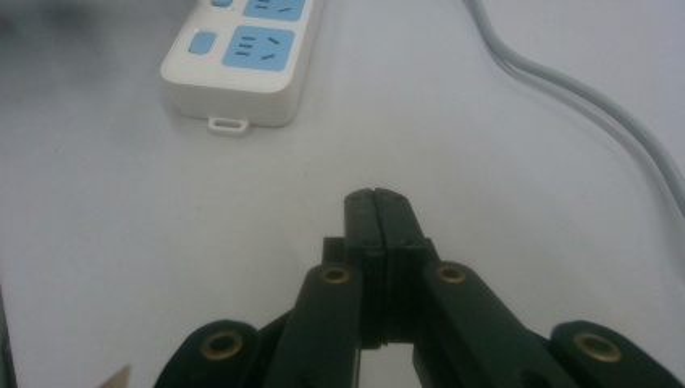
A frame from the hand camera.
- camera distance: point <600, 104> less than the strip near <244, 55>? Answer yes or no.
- No.
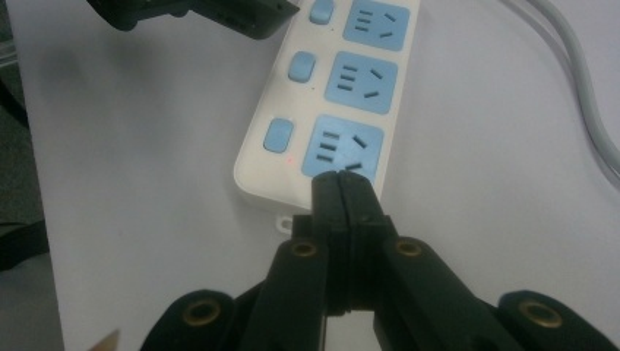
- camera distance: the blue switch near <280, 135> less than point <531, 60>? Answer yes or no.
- Yes.
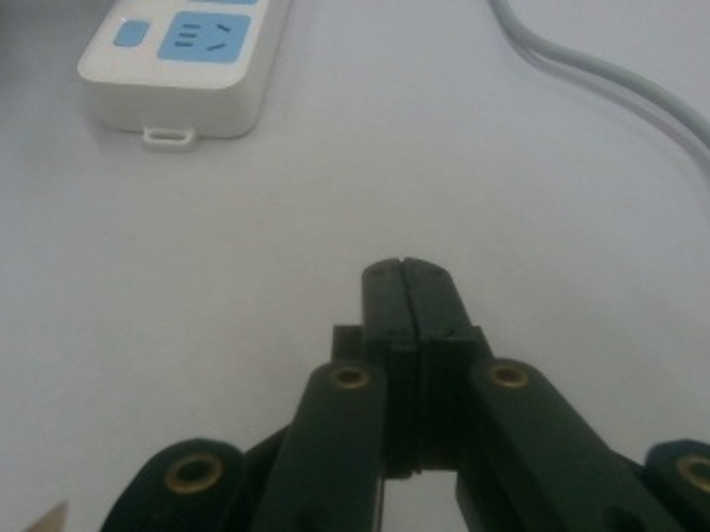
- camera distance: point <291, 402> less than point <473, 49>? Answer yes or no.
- Yes.
